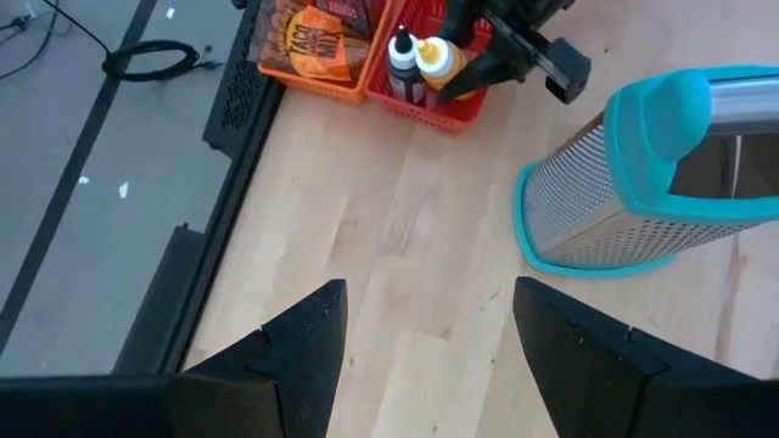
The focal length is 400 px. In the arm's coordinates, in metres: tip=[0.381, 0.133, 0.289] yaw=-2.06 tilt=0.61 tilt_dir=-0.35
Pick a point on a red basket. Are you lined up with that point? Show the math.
Red basket: pixel (422, 26)
Going straight down, the gripper lands at: (432, 314)
Offset right in the image ≈ -0.003 m
Offset up in the image ≈ 0.316 m
Image right, in the arm's axes = (cos(yaw), sin(yaw)) = (cos(-2.06), sin(-2.06)) = (-0.470, -0.883)
Image up, in the arm's axes = (-sin(yaw), cos(yaw)) = (0.883, -0.470)
Move = offset right * image right + offset up * image up = -0.003 * (-0.470, -0.883) + 0.316 * (0.883, -0.470) = (0.280, -0.146) m
Goal = tip + move = (0.381, 0.133) + (0.280, -0.146) = (0.661, -0.013) m
Length of the move = sqrt(0.280^2 + (-0.146)^2) = 0.316 m
Lined up (within 0.02 m)? 0.316 >= 0.02, so no
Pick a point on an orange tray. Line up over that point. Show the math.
Orange tray: pixel (349, 95)
Going straight down, the gripper lands at: (432, 314)
Offset right in the image ≈ -0.077 m
Offset up in the image ≈ 0.212 m
Image right, in the arm's axes = (cos(yaw), sin(yaw)) = (cos(-2.06), sin(-2.06)) = (-0.470, -0.883)
Image up, in the arm's axes = (-sin(yaw), cos(yaw)) = (0.883, -0.470)
Move = offset right * image right + offset up * image up = -0.077 * (-0.470, -0.883) + 0.212 * (0.883, -0.470) = (0.223, -0.032) m
Goal = tip + move = (0.381, 0.133) + (0.223, -0.032) = (0.604, 0.101) m
Length of the move = sqrt(0.223^2 + (-0.032)^2) = 0.225 m
Lined up to begin with (within 0.02 m)? 0.225 >= 0.02, so no
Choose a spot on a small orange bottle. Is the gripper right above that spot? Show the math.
Small orange bottle: pixel (442, 60)
Going straight down, the gripper lands at: (432, 314)
Offset right in the image ≈ 0.014 m
Offset up in the image ≈ 0.207 m
Image right, in the arm's axes = (cos(yaw), sin(yaw)) = (cos(-2.06), sin(-2.06)) = (-0.470, -0.883)
Image up, in the arm's axes = (-sin(yaw), cos(yaw)) = (0.883, -0.470)
Move = offset right * image right + offset up * image up = 0.014 * (-0.470, -0.883) + 0.207 * (0.883, -0.470) = (0.176, -0.110) m
Goal = tip + move = (0.381, 0.133) + (0.176, -0.110) = (0.557, 0.023) m
Length of the move = sqrt(0.176^2 + (-0.110)^2) = 0.208 m
Lined up (within 0.02 m)? 0.208 >= 0.02, so no
